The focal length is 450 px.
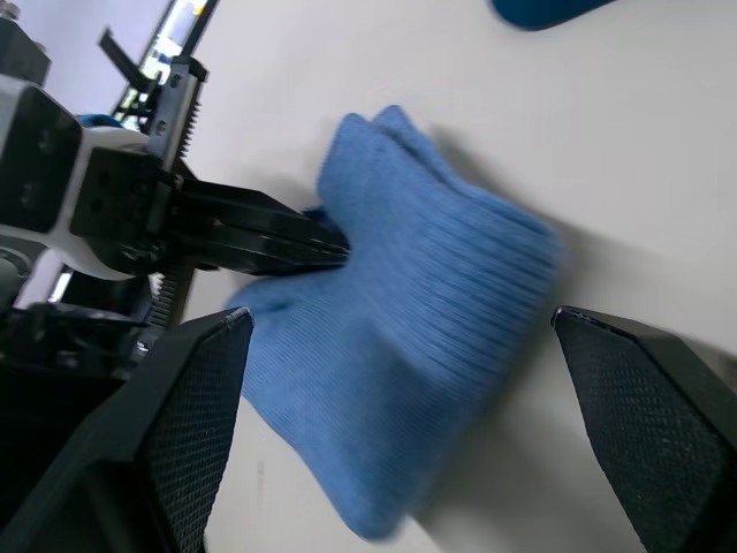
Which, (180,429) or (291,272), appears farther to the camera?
(291,272)

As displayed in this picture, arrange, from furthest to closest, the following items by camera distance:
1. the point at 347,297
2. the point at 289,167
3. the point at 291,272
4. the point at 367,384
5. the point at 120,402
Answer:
the point at 289,167 → the point at 291,272 → the point at 347,297 → the point at 367,384 → the point at 120,402

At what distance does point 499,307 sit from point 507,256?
0.038ft

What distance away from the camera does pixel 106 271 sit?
0.171 m

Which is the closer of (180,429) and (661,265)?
(180,429)

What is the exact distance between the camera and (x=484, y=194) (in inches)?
4.34

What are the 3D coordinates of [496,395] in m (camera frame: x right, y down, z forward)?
(0.032, 0.029, 0.110)

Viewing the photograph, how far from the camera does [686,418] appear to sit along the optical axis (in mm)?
61

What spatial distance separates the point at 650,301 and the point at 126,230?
162 mm

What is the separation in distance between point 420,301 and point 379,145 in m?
0.056

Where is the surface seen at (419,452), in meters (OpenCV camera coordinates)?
(0.013, 0.042, 0.108)

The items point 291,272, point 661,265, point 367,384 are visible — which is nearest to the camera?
point 661,265

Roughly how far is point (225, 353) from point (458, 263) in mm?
55

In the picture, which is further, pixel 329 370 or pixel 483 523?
pixel 329 370

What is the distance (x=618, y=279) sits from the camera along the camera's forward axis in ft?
0.320

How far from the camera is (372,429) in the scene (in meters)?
0.116

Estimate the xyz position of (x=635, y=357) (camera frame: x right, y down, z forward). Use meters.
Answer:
(0.043, 0.013, 0.072)

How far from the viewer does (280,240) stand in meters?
0.164

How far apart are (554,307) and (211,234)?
0.407 feet

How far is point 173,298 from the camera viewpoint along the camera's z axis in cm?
19.9

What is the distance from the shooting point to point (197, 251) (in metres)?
0.175

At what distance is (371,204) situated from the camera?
145 mm

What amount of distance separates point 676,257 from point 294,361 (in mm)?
111
